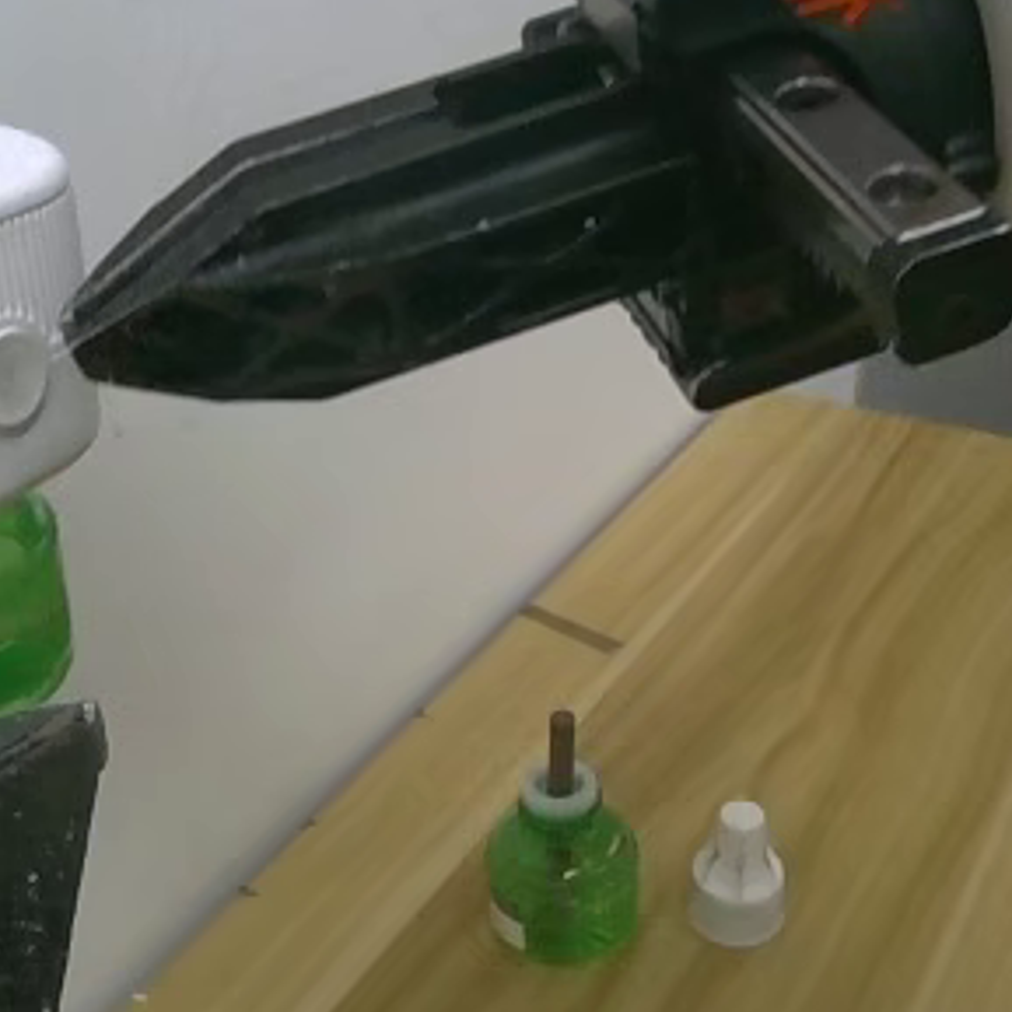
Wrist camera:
Please work out how wide the spare bottle at pixel (558, 870) is.
(a) 43 millimeters
(b) 22 millimeters
(c) 86 millimeters
(a)
From this vantage point, how far off is the spare bottle at pixel (558, 870)?
(a) 235 millimeters
(b) 396 millimeters
(b)
